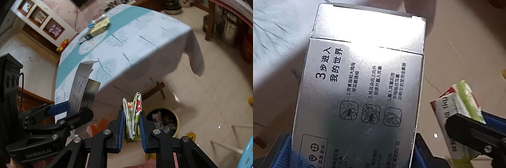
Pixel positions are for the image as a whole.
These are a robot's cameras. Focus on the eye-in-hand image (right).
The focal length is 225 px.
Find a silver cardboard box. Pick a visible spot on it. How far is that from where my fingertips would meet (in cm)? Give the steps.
Where the fingertips would meet: at (349, 136), depth ≈ 13.1 cm
Silver cardboard box: at (361, 110), depth ≈ 11.2 cm
Ahead = object depth - fingertip depth = 11.2 - 13.1 = -1.9 cm
Right of the fingertips ≈ 0.6 cm
Down from the fingertips ≈ -1.9 cm
Total distance = √(ahead² + right² + down²) = √((-1.9)² + 0.6² + (-1.9)²) = 2.8 cm
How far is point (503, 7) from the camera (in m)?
1.320
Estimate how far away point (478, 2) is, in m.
1.300
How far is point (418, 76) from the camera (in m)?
0.114
